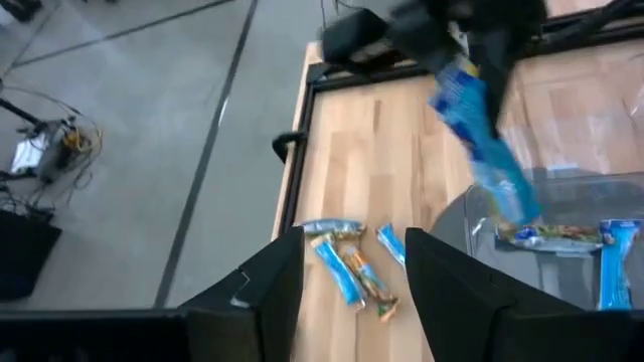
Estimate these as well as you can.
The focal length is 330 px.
depth from camera for the spot at pixel <124, 84>
Answer in cm.
=> 280
Can you tell how far the spot at pixel <36, 274> is from the camera? Answer in cm.
=> 204
Can you tell me which is farther away, the spot at pixel <131, 55> or the spot at pixel <522, 62>?
=> spot at pixel <131, 55>
Compare the depth of the spot at pixel <196, 44> and the spot at pixel <188, 155>; which is closer to the camera?
=> spot at pixel <188, 155>
Could you estimate how far the spot at pixel <32, 251> is from the camera? Answer in cm.
=> 203
Work out how far the spot at pixel <124, 84> is from the spot at pixel <36, 274>. Answer in cm.
=> 162
